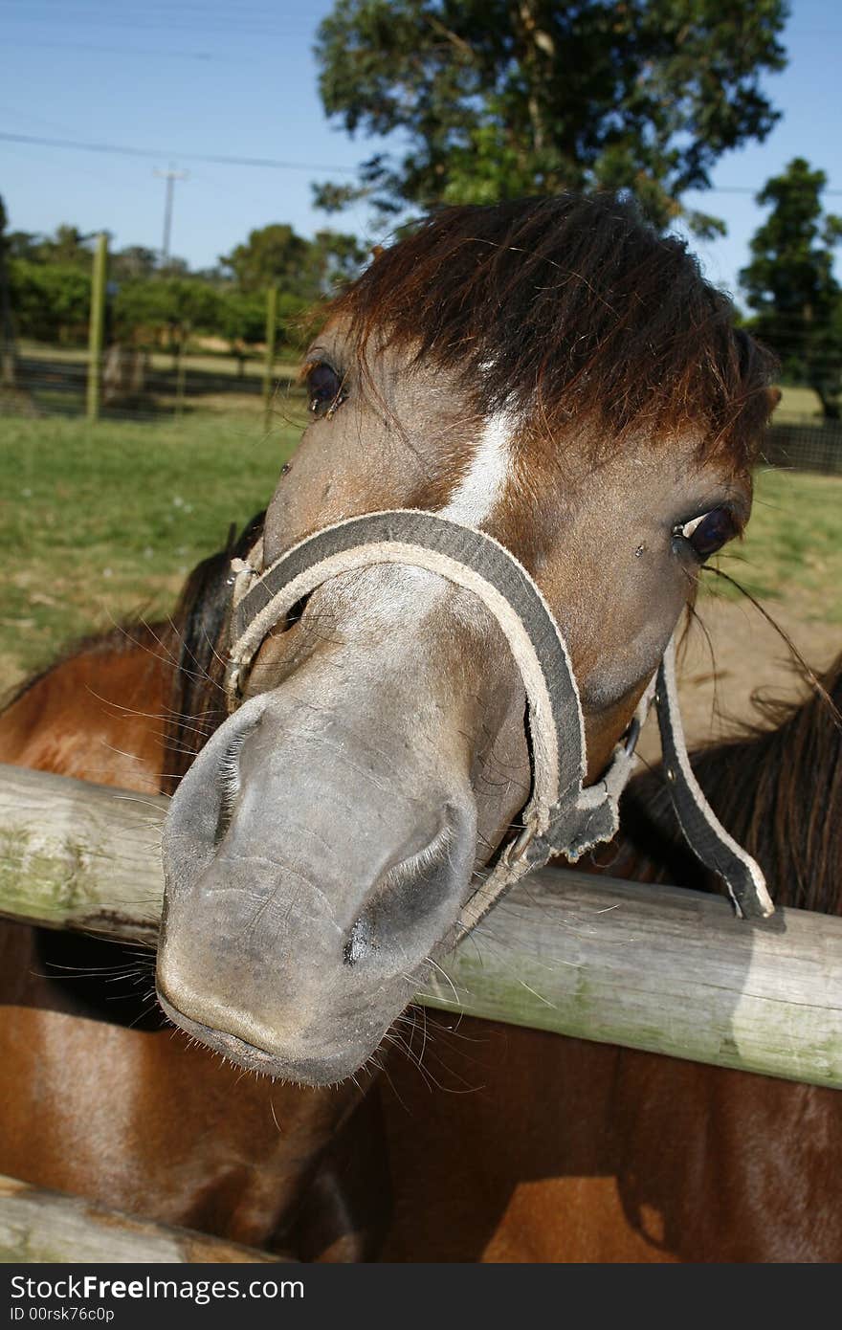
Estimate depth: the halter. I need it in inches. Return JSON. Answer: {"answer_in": 26}
